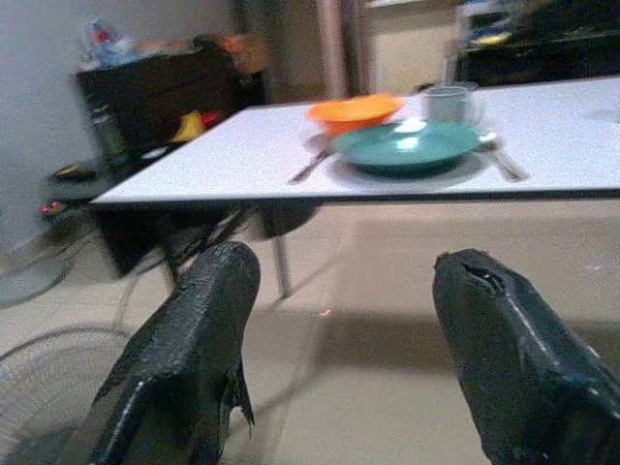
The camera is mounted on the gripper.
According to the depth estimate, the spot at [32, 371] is 635 mm from the camera.
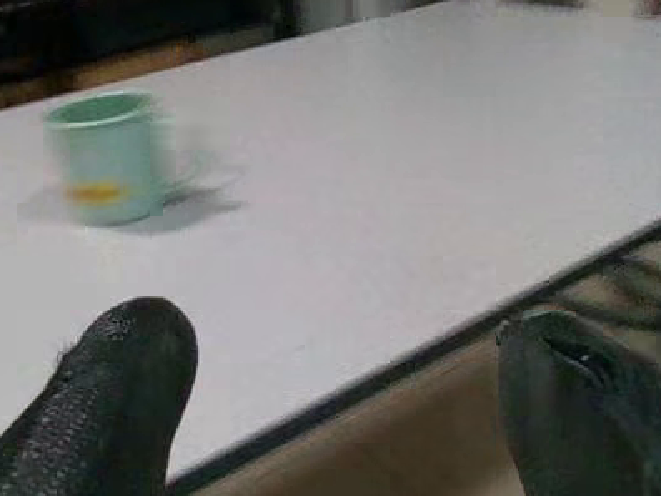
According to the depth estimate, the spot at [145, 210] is 460 mm from the camera.
